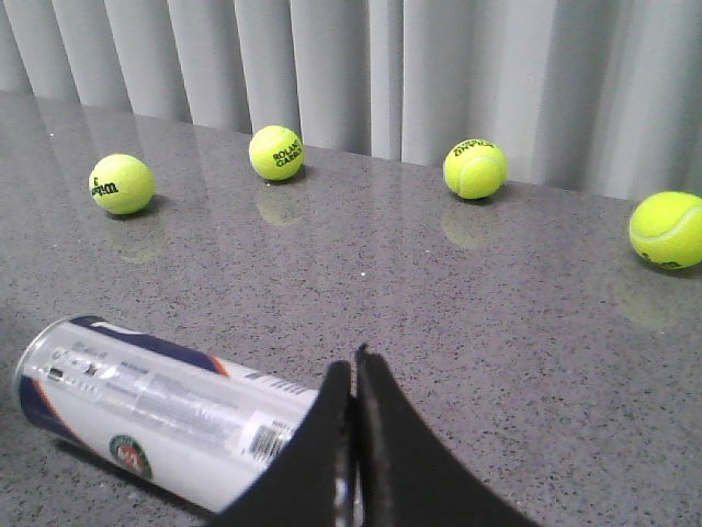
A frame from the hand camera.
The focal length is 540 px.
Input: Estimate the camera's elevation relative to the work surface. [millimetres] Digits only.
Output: 280
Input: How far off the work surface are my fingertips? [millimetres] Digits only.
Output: 192
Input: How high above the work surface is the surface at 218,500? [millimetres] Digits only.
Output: 36
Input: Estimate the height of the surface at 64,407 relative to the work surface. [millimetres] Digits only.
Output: 48
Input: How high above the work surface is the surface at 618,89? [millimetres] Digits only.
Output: 109
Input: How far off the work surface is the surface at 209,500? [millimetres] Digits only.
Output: 33
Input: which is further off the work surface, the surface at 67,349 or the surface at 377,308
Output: surface at 67,349
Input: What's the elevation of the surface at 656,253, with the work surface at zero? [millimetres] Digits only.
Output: 21
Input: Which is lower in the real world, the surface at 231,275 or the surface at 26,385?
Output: surface at 231,275
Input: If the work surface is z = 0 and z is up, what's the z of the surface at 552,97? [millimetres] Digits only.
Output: 101
